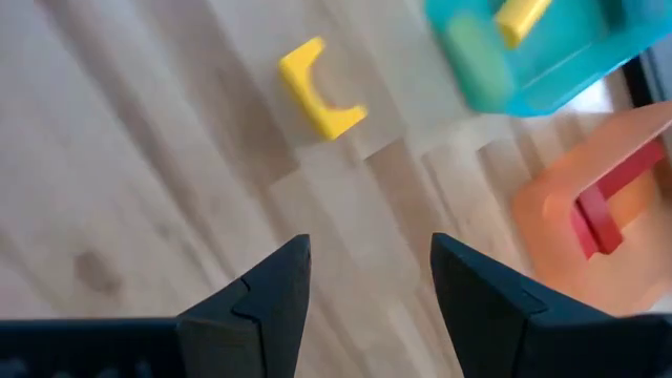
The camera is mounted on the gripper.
To drag a cursor across this photo from the yellow arch block at (332, 120) to the yellow cylinder at (519, 21), which way would you move the mouse, left or right?
A. left
B. right
Answer: B
To put the yellow arch block at (332, 120) on the opposite side of the yellow cylinder at (519, 21) in the camera's view, should it be moved right or left?
A. left
B. right
Answer: B
